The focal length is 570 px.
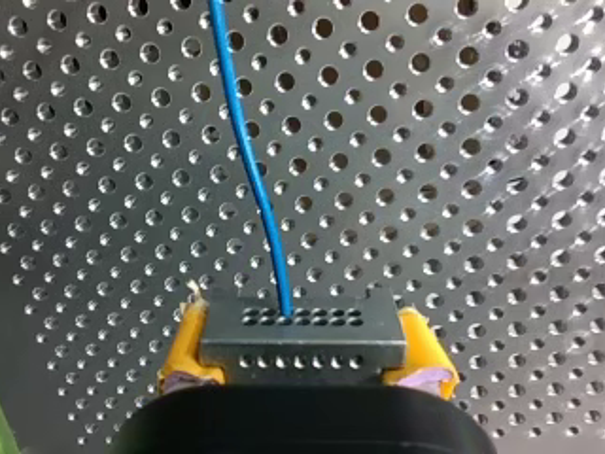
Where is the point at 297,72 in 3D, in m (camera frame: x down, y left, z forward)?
(-0.069, 0.002, 0.259)

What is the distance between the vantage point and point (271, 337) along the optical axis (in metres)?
0.11

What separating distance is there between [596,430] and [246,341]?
0.28 m

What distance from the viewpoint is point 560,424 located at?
318 millimetres

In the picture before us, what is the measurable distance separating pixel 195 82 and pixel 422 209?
12.3cm

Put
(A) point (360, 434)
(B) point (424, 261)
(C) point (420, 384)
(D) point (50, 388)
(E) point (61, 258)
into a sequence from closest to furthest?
(A) point (360, 434)
(C) point (420, 384)
(B) point (424, 261)
(E) point (61, 258)
(D) point (50, 388)

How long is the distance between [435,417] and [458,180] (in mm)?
203

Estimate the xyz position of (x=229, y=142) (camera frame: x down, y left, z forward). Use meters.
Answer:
(-0.041, 0.035, 0.276)

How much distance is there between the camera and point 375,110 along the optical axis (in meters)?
0.26

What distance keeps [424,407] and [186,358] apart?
5.2cm

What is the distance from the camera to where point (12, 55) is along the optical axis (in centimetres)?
27.2

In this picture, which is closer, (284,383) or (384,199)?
(284,383)

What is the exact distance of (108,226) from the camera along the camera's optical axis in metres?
0.30

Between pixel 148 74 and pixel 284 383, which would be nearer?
pixel 284 383

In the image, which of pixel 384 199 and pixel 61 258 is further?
pixel 61 258

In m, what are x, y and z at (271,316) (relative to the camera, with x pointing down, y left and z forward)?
(0.019, 0.007, 0.118)

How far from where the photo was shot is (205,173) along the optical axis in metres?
0.28

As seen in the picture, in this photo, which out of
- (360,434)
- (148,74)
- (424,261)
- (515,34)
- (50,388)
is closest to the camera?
(360,434)

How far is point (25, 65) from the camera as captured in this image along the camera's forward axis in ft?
0.89

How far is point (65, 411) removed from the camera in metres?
0.36

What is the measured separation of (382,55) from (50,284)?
219 mm

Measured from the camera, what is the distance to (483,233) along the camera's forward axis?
279 millimetres

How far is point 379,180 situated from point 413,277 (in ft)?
0.18
